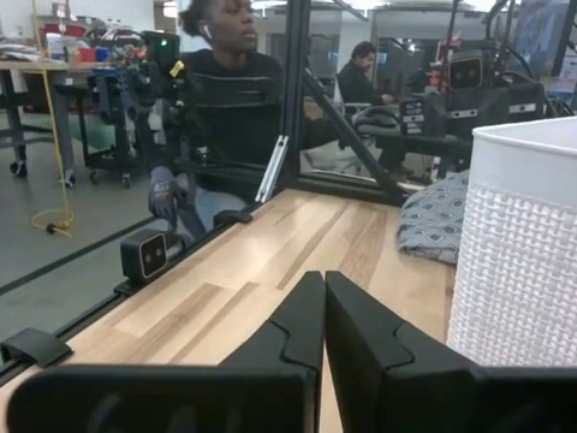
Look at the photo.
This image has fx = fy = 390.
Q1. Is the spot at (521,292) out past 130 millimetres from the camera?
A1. Yep.

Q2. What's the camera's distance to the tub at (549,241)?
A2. ~194 millimetres.

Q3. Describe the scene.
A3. A dark gripper reaches over a light wooden tabletop with a white textured basket and a patterned grey cloth on it. Behind the table, a person in dark clothes with an earbud sits near robotic equipment, and another person sits further back. The room looks like a workshop or lab with benches, cables and a grey floor.

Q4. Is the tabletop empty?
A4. No, there are things on it.

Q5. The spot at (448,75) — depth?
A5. ~558 millimetres.

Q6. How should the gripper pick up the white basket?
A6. Pinch its top rim and lift gently.

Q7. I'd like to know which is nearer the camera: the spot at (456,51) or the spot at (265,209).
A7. The spot at (456,51).

